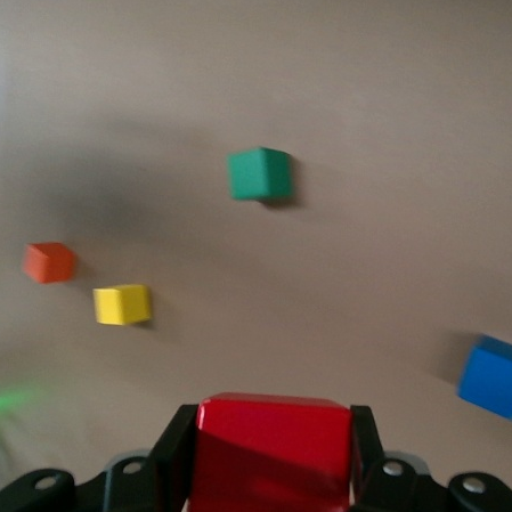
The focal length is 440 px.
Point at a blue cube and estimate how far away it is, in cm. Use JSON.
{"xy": [497, 376], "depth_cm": 36.5}
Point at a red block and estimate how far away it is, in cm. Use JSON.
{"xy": [271, 466], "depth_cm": 14.2}
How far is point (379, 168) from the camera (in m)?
0.446
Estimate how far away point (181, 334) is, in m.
0.614
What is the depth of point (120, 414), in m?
0.706
